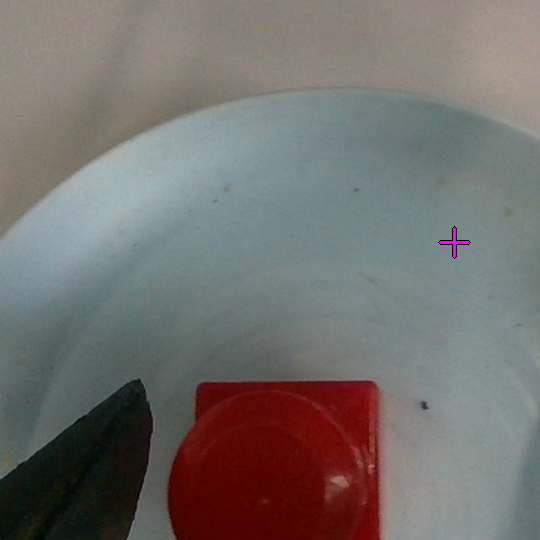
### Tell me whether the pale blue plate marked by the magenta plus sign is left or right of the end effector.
To bring the tool in line with the pale blue plate marked by the magenta plus sign, nudge it right.

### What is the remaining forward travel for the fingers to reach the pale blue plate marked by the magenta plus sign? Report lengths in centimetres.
The along-axis distance from the fingertips to the pale blue plate marked by the magenta plus sign works out to 4.9 cm.

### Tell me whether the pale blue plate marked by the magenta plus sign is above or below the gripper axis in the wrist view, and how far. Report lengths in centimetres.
The vertical component of the pale blue plate marked by the magenta plus sign's offset from the gripper axis, in the wrist image, is 0.6 cm up.

